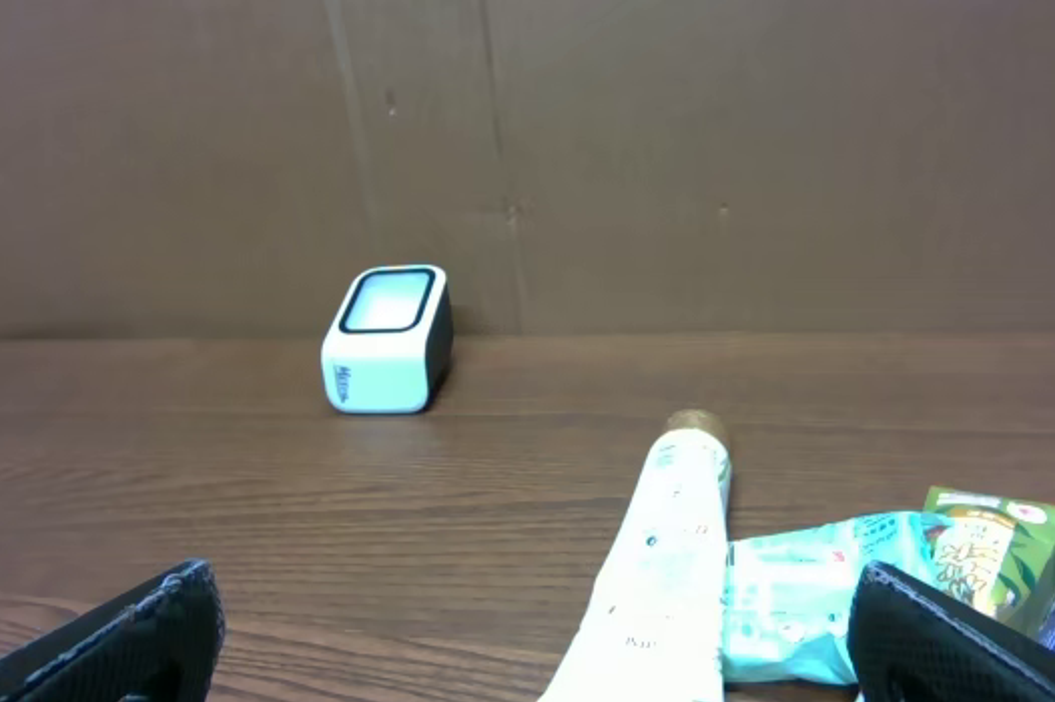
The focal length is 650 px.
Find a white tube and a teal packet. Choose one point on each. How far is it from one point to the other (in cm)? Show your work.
White tube: at (638, 672), depth ≈ 25.6 cm
Teal packet: at (793, 570), depth ≈ 29.5 cm
Offset in the image plane ≈ 8.1 cm
Depth offset = 29.5 - 25.6 = 3.9 cm
Distance = √(offset in the image plane² + depth offset²) = √(8.1² + 3.9²) = 9.0 cm
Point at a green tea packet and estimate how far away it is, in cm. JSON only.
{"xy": [1003, 542], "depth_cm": 26.4}
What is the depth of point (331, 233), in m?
0.668
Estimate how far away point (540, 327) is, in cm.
65.9
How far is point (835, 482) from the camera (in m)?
0.398
